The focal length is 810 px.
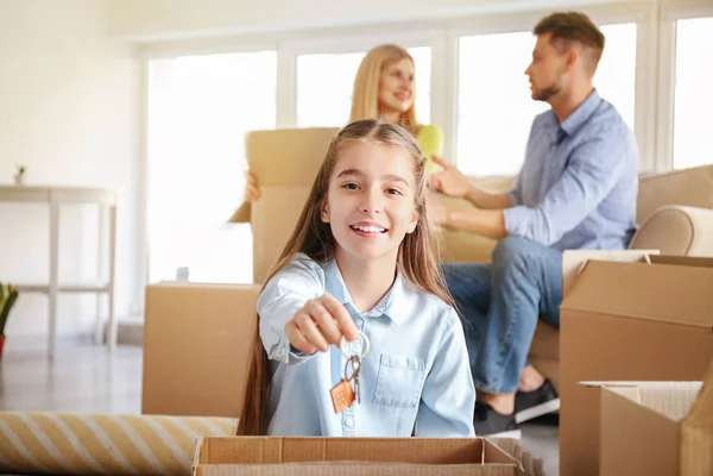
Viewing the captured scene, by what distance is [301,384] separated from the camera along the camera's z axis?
3.55 ft

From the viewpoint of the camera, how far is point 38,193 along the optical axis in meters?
3.63

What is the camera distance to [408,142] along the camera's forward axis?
118 centimetres

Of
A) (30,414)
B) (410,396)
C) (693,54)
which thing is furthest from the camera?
(693,54)

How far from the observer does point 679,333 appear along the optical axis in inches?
43.8

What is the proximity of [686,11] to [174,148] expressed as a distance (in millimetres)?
2889

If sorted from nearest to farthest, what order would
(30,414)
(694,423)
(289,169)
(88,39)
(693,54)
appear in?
(694,423)
(30,414)
(289,169)
(693,54)
(88,39)

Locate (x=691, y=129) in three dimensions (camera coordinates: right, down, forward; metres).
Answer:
(1.51, -0.49, 3.65)

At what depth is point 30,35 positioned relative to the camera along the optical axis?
410 cm

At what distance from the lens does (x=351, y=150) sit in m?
1.13

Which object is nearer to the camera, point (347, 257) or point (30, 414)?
point (347, 257)

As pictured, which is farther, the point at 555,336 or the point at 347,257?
the point at 555,336

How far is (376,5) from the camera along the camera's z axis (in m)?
4.07

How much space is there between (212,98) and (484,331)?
9.85 ft

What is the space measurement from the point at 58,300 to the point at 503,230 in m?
2.91

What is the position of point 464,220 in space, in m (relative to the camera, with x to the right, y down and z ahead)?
(0.28, -0.05, 2.12)

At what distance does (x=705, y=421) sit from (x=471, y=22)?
379cm

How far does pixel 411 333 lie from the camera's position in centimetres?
111

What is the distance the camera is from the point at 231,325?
187 cm

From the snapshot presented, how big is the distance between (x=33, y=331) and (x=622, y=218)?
304 cm

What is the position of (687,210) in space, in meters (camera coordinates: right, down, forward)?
(0.86, -0.07, 2.11)

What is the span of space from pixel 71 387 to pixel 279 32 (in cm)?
240

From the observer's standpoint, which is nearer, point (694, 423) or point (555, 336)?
point (694, 423)
